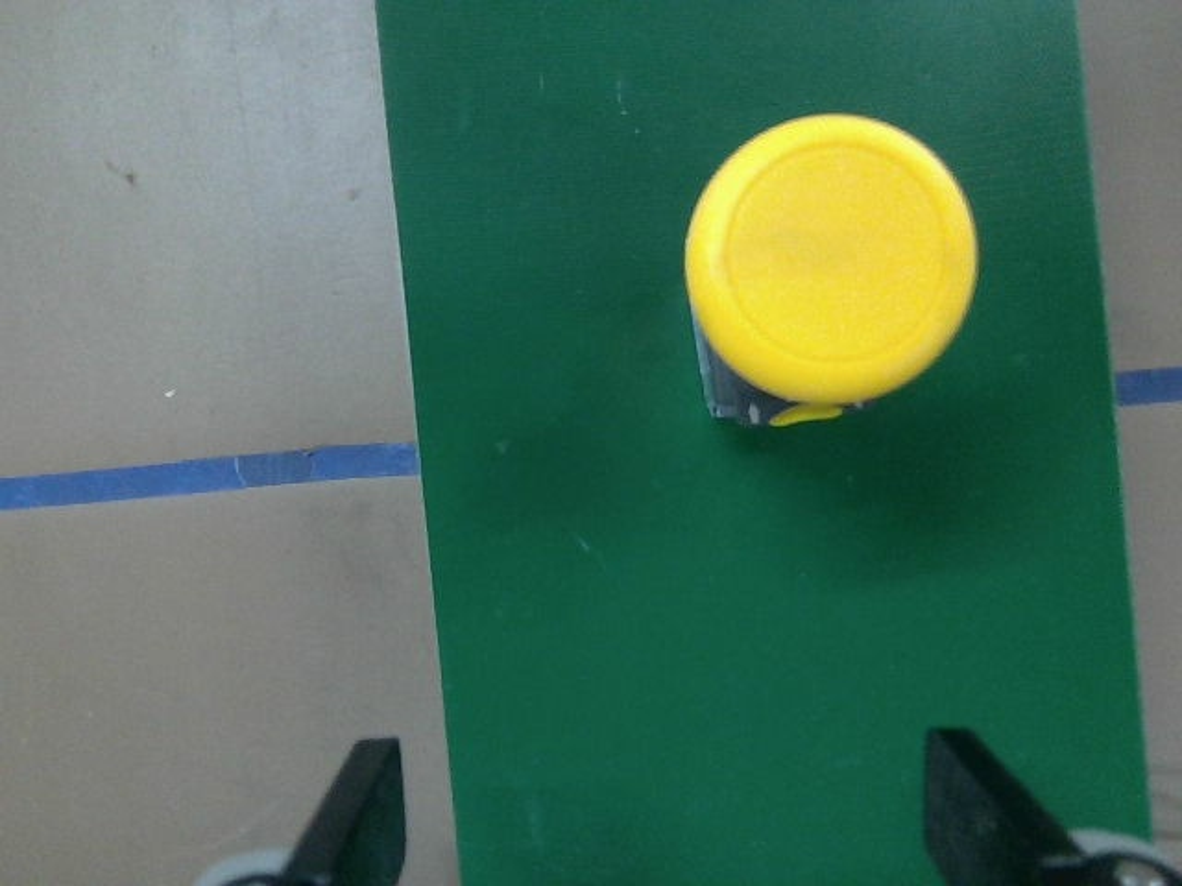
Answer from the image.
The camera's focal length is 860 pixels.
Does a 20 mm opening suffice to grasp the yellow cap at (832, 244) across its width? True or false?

False.

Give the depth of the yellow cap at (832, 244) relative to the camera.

Around 131 mm.

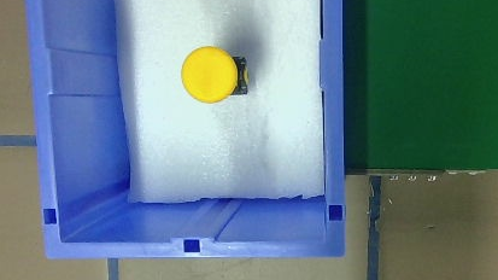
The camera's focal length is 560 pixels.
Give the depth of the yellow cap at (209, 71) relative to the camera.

Around 379 mm.

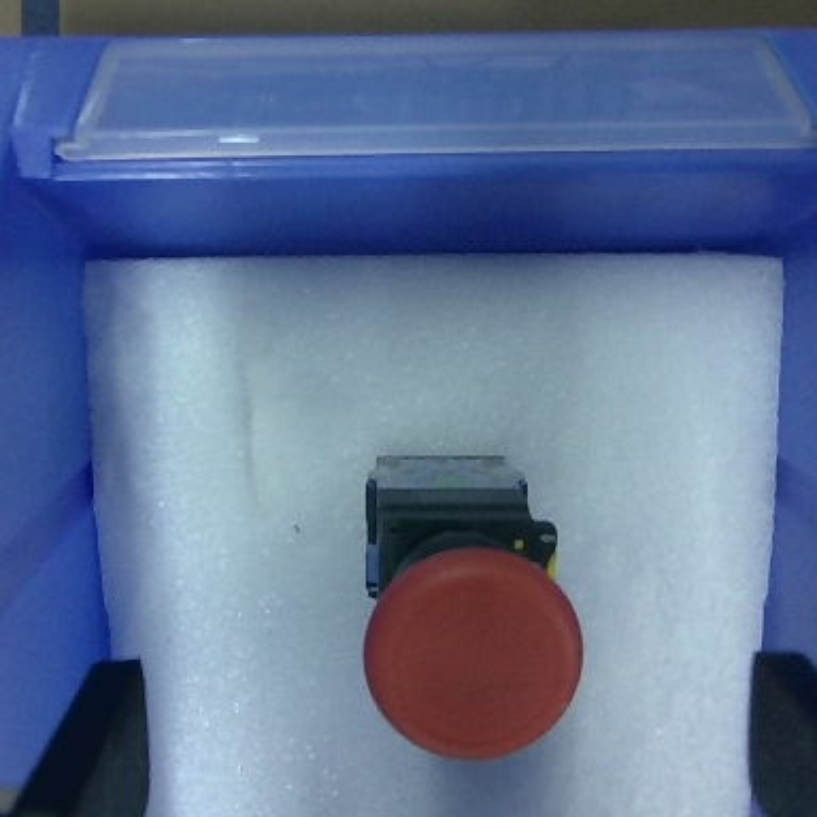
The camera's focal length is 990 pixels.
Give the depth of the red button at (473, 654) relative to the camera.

Around 170 mm.

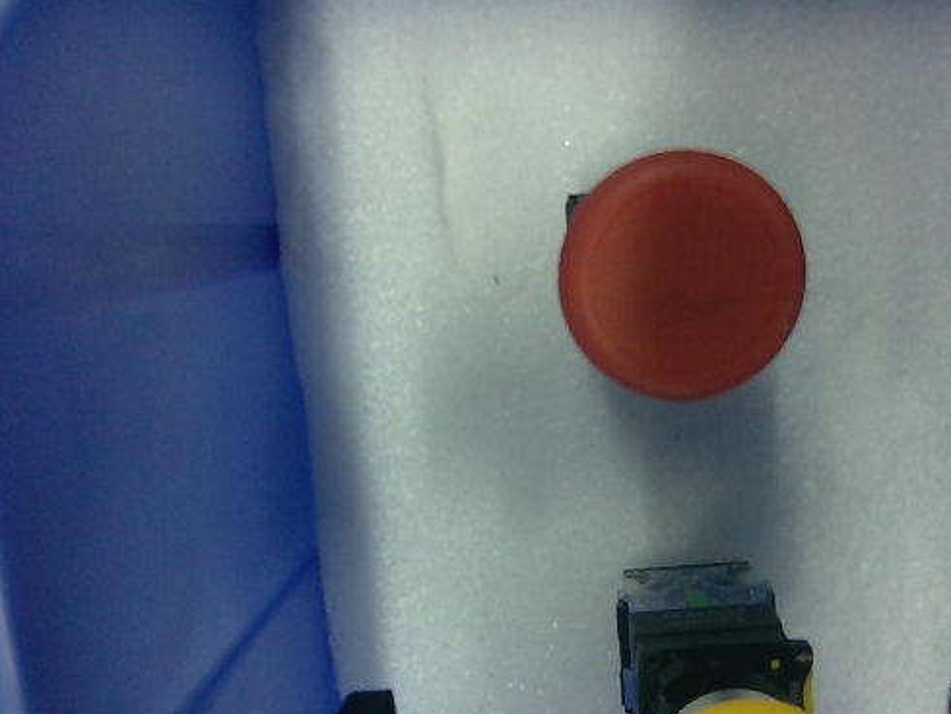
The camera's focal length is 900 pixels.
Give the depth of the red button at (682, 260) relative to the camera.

Around 136 mm.

